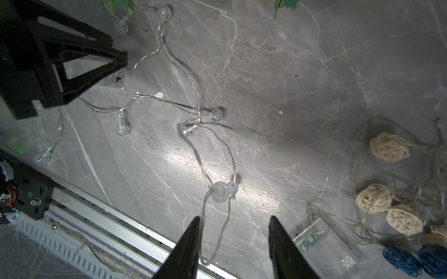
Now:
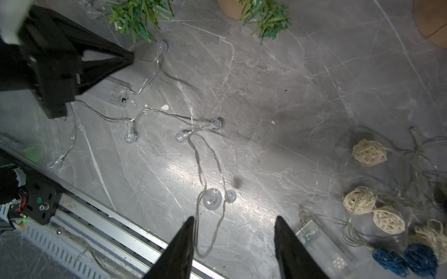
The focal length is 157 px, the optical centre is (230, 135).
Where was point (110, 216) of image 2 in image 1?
[106, 211]
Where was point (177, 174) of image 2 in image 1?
[176, 169]
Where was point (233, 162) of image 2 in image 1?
[236, 157]
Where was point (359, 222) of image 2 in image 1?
[371, 220]
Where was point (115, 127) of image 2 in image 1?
[105, 117]
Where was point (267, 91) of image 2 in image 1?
[274, 76]
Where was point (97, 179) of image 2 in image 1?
[90, 173]
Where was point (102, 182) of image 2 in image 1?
[96, 176]
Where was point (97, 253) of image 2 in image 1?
[95, 247]
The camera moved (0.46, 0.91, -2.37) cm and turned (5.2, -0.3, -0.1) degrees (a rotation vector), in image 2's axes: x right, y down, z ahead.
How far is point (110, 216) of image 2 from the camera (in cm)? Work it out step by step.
Match in image 1: (106, 211)
Lens distortion: small, but non-square pixels can throw off triangulation
Depth ~ 27.8 cm
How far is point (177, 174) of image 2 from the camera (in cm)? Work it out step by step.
Match in image 1: (176, 169)
Lens distortion: small
With the camera's turn undone = (176, 169) rotated by (-5.2, 0.3, 0.1) degrees = (176, 184)
Parallax in y = 184 - 174 = 10 px
Pixels from centre = 184 - 135 = 49 px
Depth = (focal length * move down - pixels from centre * move ahead) / parallax = (157 * 0.91 - 49 * (-2.37)) / 10 = (142.87 - (-116.13)) / 10 = 259 / 10 = 25.9 cm
